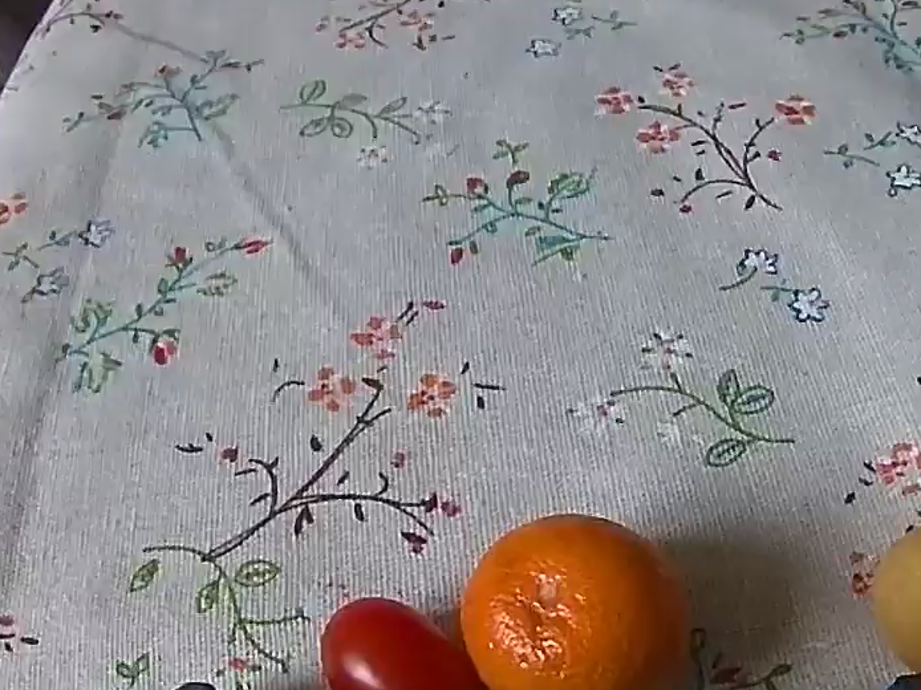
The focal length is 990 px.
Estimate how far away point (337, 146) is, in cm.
23.7
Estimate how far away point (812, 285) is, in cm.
20.5
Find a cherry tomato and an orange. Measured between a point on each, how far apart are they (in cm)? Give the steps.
Cherry tomato: pixel (390, 664), depth ~ 14.5 cm
Orange: pixel (573, 616), depth ~ 13.8 cm
Gap across the image ~ 2.9 cm
Depth gap = 14.5 - 13.8 = 0.7 cm
Distance = sqrt(gap across the image**2 + depth gap**2) = sqrt(2.9**2 + 0.7**2) = 3.0 cm
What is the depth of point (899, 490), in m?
0.177
